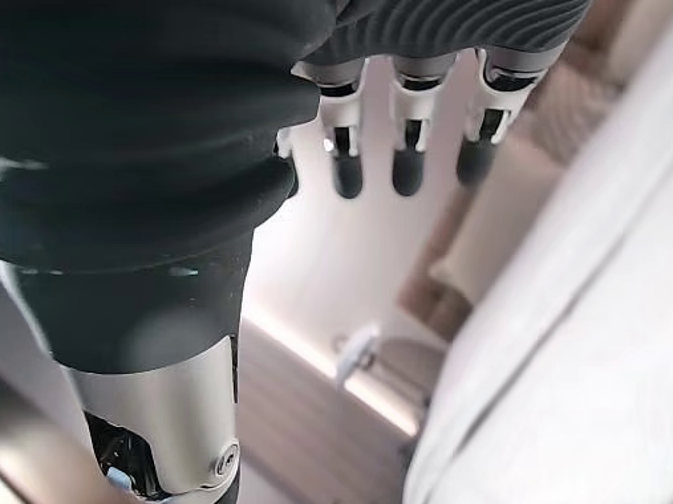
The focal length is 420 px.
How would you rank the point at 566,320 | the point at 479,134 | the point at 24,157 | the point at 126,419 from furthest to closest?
the point at 566,320, the point at 479,134, the point at 126,419, the point at 24,157

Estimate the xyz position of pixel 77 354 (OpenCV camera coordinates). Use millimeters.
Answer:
(-40, 16, 66)

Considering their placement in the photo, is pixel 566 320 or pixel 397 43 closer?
pixel 397 43

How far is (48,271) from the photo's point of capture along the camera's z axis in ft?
0.18

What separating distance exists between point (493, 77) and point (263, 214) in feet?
0.31

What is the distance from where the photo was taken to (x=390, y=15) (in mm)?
79

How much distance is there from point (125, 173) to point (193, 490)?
6.8 cm

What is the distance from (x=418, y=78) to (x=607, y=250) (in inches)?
19.49

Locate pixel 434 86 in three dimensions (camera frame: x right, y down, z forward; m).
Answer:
(0.032, -0.053, 0.141)

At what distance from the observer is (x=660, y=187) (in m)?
0.48

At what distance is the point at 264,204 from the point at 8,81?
32 mm

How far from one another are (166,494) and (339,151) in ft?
0.42

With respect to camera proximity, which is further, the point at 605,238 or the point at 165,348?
the point at 605,238

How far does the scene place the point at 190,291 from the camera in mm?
66

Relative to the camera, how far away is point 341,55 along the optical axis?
0.09 meters

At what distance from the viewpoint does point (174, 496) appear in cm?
8.3

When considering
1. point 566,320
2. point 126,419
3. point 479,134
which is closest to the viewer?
point 126,419

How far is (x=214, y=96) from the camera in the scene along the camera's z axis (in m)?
0.05

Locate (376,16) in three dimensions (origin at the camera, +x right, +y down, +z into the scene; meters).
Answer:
(0.007, -0.042, 0.080)

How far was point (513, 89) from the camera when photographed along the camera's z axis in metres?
0.13

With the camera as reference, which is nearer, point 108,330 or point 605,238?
point 108,330

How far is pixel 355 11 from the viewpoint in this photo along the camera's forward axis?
2.57 inches
